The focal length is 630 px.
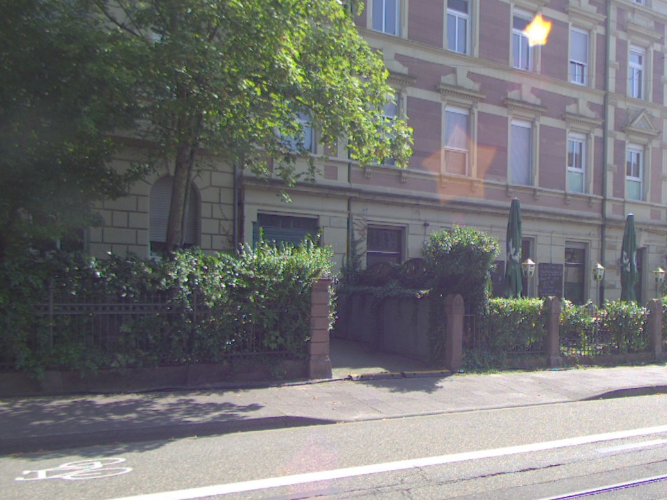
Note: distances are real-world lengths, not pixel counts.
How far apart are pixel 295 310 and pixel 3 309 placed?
422 cm

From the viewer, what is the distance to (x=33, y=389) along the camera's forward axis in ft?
29.8

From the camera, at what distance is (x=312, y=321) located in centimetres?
1092

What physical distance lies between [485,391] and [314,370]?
293 centimetres

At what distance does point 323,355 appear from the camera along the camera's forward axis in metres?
11.0

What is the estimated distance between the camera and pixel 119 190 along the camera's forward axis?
10.4 metres

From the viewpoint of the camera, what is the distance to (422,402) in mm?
9203

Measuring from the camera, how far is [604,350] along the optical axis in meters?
14.0

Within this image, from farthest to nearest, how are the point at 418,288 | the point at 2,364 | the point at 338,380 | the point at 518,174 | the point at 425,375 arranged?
the point at 518,174
the point at 418,288
the point at 425,375
the point at 338,380
the point at 2,364

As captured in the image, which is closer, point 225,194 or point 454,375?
point 454,375

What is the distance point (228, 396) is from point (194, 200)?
8.39m

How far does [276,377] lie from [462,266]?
4158mm

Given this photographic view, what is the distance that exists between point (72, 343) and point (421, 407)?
5.10 metres

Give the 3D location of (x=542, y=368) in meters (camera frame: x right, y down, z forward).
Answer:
(4.21, 2.27, 12.22)

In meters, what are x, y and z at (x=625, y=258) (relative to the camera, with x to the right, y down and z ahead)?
(9.37, 0.24, 19.35)

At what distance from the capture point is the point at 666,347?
15.0 meters

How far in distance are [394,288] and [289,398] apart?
5.71 m

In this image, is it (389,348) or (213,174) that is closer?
(389,348)

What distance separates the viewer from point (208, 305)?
1038 cm

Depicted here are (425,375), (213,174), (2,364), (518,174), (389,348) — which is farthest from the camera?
(518,174)

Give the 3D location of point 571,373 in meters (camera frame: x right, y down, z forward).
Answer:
(4.55, 2.26, 11.53)

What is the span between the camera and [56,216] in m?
9.73

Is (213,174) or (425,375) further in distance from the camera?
(213,174)
